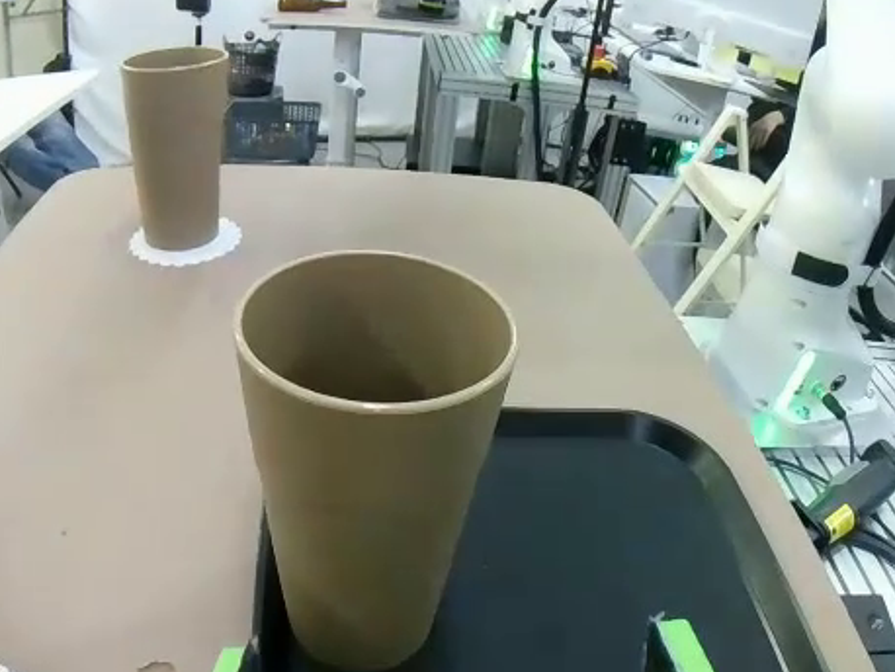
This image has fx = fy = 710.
How wide should I open the fingers to get around the gripped matte khaki-tan tapered tumbler at (376, 356)? 73 mm.
what is distance of the gripped matte khaki-tan tapered tumbler at (376, 356) to the camera 263 mm.
